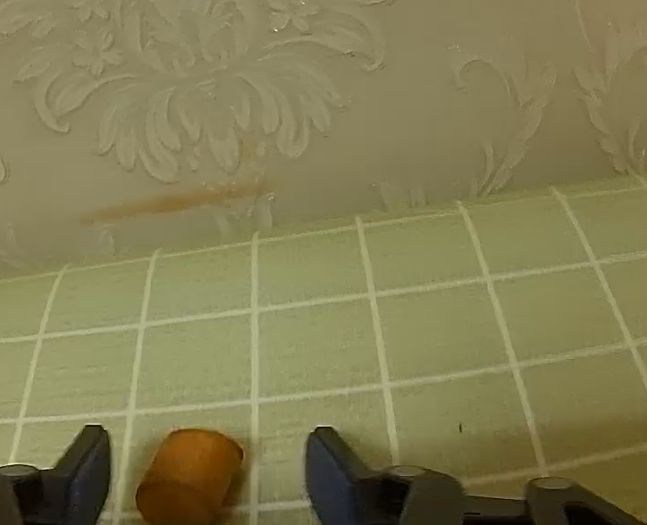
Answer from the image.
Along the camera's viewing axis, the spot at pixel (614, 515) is 3 inches out.
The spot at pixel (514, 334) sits 8 inches from the camera.
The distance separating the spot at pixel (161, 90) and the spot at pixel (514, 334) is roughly 6 inches.
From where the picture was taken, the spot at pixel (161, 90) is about 9 inches away.
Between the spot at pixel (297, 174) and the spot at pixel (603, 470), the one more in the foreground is the spot at pixel (603, 470).
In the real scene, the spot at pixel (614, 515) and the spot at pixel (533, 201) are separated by 6 inches, point to point.
